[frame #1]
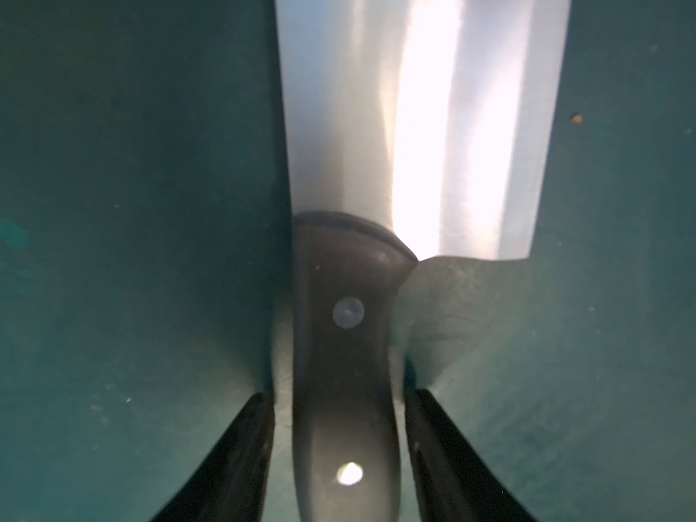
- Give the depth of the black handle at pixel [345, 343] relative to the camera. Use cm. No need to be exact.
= 7
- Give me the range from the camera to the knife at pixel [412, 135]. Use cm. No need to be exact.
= 7
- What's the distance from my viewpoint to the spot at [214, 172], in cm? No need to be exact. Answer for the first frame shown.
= 8
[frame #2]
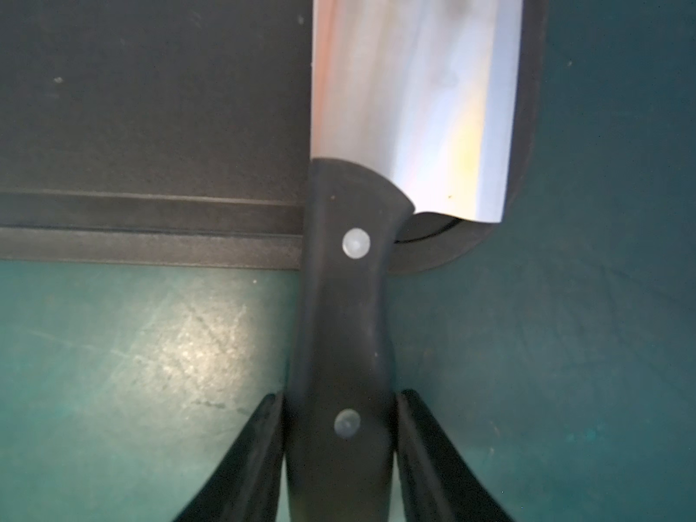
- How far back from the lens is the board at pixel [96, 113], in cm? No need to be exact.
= 9
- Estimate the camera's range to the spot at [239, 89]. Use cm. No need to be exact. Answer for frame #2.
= 9
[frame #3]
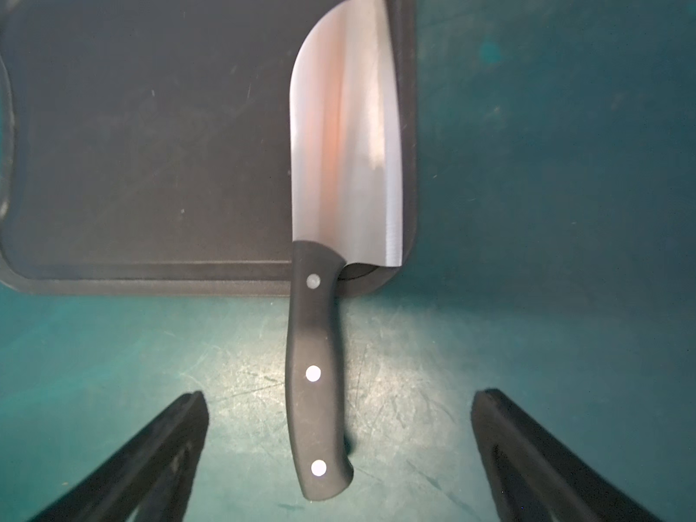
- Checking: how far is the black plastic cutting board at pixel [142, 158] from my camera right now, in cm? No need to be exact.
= 19
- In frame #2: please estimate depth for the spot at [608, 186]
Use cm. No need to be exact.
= 11
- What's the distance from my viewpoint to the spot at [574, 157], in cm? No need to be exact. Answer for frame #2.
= 11
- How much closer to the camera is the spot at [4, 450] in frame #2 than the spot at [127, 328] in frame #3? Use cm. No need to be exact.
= 9
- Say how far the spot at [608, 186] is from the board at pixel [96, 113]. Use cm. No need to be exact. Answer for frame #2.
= 17
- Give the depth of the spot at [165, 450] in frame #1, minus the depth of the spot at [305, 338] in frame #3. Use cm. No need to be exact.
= -6
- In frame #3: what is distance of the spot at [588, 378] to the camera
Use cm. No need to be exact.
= 18
